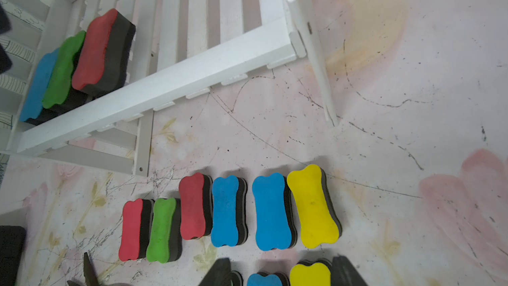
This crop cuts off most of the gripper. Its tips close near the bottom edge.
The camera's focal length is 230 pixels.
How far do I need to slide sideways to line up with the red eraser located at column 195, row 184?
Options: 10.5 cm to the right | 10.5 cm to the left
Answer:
10.5 cm to the left
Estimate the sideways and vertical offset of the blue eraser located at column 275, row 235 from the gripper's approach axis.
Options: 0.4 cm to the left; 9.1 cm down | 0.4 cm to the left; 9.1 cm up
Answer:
0.4 cm to the left; 9.1 cm down
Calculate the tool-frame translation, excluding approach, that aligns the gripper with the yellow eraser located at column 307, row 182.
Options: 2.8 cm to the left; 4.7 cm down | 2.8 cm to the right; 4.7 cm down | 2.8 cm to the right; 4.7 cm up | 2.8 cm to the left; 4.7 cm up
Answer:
2.8 cm to the right; 4.7 cm down
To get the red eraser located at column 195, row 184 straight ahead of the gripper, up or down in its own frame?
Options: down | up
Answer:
down
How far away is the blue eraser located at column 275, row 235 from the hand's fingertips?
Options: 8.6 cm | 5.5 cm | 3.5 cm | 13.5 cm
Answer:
13.5 cm
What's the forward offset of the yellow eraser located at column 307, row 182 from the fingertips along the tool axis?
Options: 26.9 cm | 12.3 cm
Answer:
12.3 cm
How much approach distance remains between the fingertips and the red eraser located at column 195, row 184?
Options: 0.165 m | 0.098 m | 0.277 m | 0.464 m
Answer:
0.165 m
